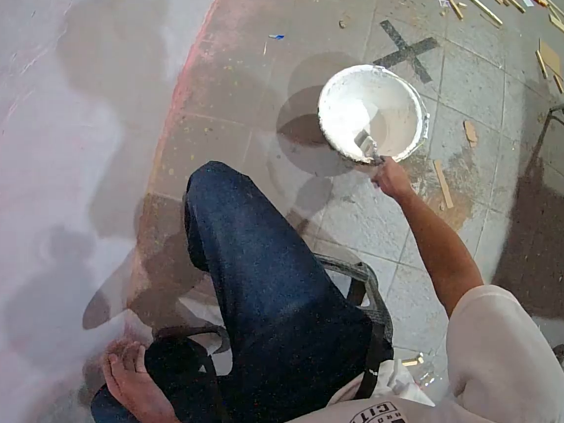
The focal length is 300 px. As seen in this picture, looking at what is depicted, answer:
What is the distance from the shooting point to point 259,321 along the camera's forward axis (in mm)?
436

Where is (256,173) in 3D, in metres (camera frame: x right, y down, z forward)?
(-0.084, -0.128, 1.003)

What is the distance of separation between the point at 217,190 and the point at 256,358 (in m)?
0.27

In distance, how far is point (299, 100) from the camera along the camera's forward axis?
986 mm

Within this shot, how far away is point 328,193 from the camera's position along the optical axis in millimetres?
979

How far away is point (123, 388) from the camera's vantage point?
0.36 m

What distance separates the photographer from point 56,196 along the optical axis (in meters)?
0.56

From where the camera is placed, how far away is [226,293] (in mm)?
473

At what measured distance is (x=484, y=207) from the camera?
0.95 meters

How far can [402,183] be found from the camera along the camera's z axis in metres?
0.61

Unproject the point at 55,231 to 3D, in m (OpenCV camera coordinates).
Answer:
(-0.561, 0.038, 0.594)

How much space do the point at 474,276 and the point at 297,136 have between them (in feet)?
2.43

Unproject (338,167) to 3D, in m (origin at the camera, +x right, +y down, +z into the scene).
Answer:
(0.187, -0.145, 0.975)

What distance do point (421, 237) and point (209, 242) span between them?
0.36 metres

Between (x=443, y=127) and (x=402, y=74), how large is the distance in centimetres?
24.2

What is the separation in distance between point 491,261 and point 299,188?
78.9 cm

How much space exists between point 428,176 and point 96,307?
120.3 cm

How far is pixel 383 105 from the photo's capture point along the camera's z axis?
91.1 centimetres
